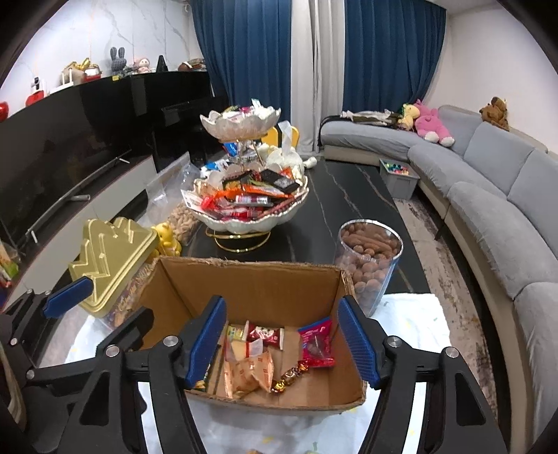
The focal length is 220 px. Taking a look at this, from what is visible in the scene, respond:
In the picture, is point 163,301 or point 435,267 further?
point 435,267

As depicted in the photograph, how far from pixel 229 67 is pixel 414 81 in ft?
6.961

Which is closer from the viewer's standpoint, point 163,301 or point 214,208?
point 163,301

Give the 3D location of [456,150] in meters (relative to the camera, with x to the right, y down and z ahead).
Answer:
(1.621, -0.838, 1.375)

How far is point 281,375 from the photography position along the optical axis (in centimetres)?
24.9

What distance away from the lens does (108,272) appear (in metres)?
0.265

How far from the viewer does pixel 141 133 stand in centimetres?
128.8

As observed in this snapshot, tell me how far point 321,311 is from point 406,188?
1493 millimetres

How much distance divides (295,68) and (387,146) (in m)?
1.331

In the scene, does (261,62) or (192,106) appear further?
(261,62)

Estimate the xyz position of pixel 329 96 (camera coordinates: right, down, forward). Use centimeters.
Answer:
(53.4, -162.0, 199.8)

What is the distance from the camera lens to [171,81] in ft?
4.713

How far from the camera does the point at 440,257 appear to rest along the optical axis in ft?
3.214

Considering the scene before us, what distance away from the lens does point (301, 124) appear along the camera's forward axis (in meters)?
2.166

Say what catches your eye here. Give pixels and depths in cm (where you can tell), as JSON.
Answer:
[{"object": "tiered shell-shaped snack bowl", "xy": [243, 218]}, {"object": "orange-white packet", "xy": [249, 372], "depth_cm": 23.1}, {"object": "grey sofa", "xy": [488, 195]}, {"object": "open cardboard box", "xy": [251, 279], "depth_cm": 24.9}, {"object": "red packet", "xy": [315, 343], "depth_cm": 25.8}, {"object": "gold tin", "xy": [104, 254], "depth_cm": 26.2}]

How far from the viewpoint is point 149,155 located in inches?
52.84

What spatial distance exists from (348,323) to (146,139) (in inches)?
72.90

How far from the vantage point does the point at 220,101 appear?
198.9cm
